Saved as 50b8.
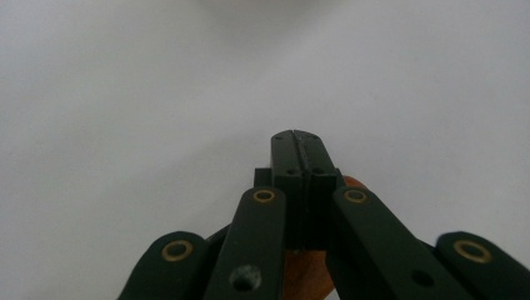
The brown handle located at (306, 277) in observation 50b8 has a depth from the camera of 91 millimeters.
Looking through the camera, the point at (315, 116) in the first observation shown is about 126 millimeters away.
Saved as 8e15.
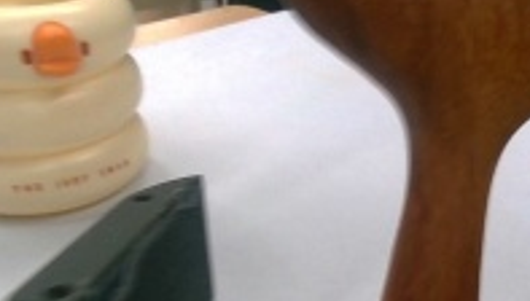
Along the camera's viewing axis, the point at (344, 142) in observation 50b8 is 125 millimeters out.
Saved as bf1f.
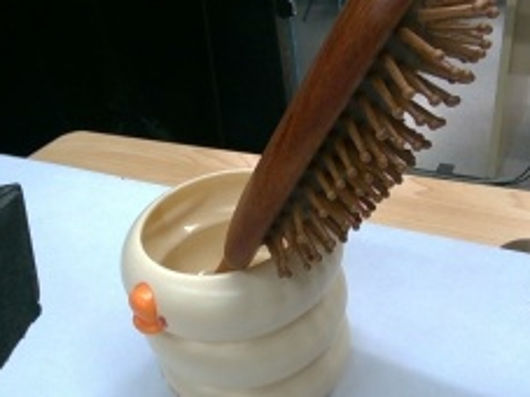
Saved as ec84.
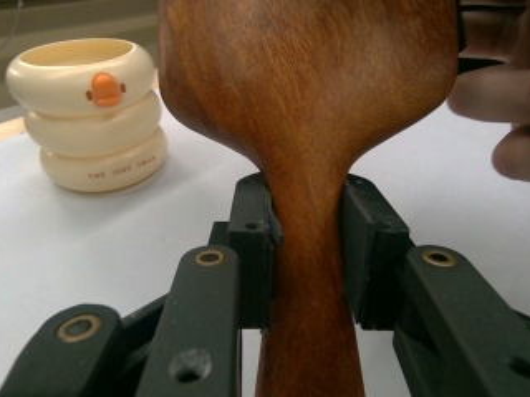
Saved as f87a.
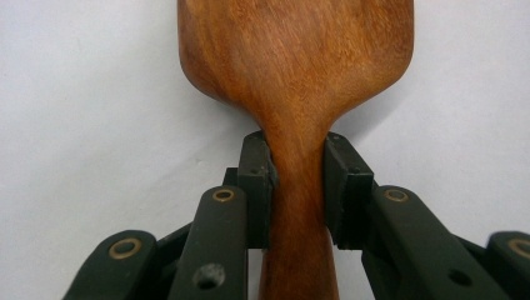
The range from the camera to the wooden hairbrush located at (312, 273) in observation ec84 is 84 millimeters.
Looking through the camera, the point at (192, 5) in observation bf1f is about 1298 millimeters away.
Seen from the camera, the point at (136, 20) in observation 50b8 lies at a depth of 127 millimeters.
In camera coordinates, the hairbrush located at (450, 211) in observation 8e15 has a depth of 103 millimeters.
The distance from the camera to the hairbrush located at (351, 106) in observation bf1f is 146 millimeters.
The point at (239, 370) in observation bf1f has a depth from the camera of 220 millimeters.
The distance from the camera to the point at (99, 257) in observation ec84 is 236 millimeters.
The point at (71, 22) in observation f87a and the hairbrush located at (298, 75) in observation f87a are 126 millimeters apart.
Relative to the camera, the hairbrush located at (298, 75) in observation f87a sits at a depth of 88 millimeters.
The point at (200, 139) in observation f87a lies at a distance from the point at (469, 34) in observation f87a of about 141 millimeters.
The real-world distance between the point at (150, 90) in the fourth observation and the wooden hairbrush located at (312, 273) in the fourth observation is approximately 253 millimeters.
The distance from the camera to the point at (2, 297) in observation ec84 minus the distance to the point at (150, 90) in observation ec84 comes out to -78 millimeters.
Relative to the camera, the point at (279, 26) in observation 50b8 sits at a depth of 134 millimeters.
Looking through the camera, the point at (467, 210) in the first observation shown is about 124 millimeters away.
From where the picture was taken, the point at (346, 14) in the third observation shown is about 129 millimeters away.
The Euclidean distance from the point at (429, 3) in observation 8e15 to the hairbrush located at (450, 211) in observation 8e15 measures 37 millimeters.
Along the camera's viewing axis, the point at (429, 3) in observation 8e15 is 96 millimeters out.
